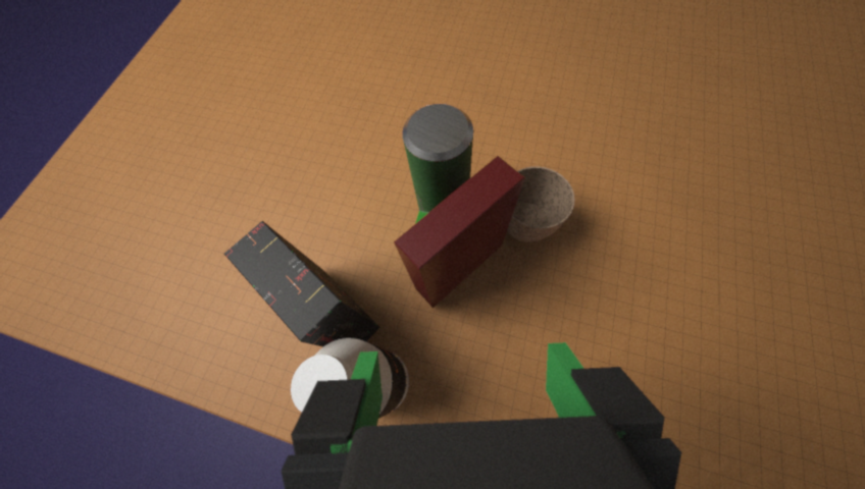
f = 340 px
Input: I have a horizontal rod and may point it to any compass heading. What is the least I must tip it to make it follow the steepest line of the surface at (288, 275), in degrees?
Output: Approx. 0 deg.
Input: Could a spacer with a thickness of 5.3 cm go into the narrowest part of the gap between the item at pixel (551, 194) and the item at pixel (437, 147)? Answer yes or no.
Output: No.
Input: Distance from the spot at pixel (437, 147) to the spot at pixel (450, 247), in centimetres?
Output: Approx. 7.3 cm.
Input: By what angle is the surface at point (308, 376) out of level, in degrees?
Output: Approx. 0 deg.
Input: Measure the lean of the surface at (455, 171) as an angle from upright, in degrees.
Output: Approx. 0 deg.
